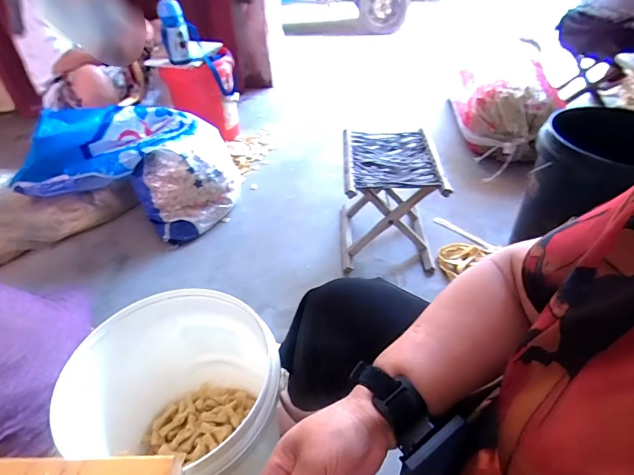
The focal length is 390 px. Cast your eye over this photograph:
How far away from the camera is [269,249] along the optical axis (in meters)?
1.30

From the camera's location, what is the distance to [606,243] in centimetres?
23.0

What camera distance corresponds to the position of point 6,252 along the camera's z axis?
1.18 m

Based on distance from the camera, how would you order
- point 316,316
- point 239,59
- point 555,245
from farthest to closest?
point 239,59, point 316,316, point 555,245

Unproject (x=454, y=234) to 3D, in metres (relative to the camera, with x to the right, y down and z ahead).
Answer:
(0.460, -0.009, 1.304)

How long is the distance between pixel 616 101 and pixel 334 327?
2.56m

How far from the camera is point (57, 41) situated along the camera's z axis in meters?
1.42

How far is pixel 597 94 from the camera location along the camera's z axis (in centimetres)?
218.2

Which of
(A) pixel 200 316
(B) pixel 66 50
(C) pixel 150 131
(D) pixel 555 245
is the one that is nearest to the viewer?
(D) pixel 555 245

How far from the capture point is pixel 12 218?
1.27m

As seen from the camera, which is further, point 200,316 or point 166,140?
point 166,140

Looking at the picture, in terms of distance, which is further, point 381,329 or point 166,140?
point 166,140

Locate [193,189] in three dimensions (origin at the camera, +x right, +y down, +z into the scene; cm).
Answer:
(-39.4, -15.4, 124.2)

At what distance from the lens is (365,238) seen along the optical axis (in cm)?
112.8

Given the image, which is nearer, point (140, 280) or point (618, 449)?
point (618, 449)

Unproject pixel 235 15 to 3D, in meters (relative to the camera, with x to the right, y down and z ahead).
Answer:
(-0.406, -1.100, 1.927)

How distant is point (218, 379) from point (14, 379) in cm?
36.8

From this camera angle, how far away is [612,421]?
197 millimetres

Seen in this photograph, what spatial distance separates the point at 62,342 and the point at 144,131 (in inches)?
28.38

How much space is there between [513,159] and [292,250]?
0.96 meters

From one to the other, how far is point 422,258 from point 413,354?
2.848 ft

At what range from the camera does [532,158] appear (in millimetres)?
1531

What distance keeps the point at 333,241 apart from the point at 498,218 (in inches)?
21.81
